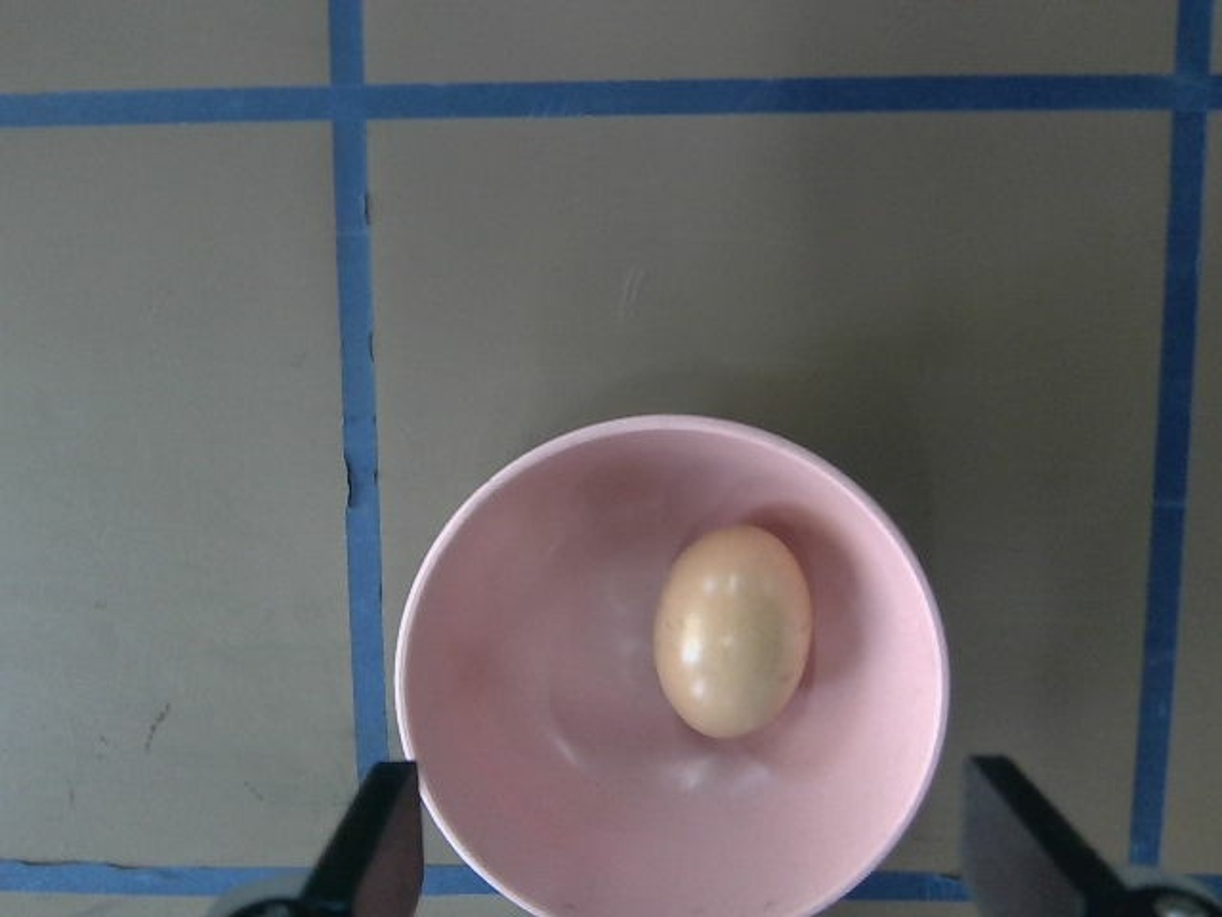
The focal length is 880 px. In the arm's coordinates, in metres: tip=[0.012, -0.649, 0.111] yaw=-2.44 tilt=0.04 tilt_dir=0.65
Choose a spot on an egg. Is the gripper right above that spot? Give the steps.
Egg: pixel (736, 619)
Going straight down, the gripper lands at: (675, 652)
Error right in the picture ≈ 0.016 m
Error up in the picture ≈ 0.009 m
Picture right, in the arm's axes = (cos(yaw), sin(yaw)) = (cos(-2.44), sin(-2.44)) = (-0.764, -0.645)
Picture up, in the arm's axes = (-sin(yaw), cos(yaw)) = (0.645, -0.764)
Move = error right × picture right + error up × picture up = 0.016 × (-0.764, -0.645) + 0.009 × (0.645, -0.764) = (-0.006, -0.017) m
Goal = tip + move = (0.012, -0.649) + (-0.006, -0.017) = (0.006, -0.666) m
Distance to move = √((-0.006)² + (-0.017)²) = 0.018 m
Lined up (within 0.02 m)? 0.018 < 0.02, so yes
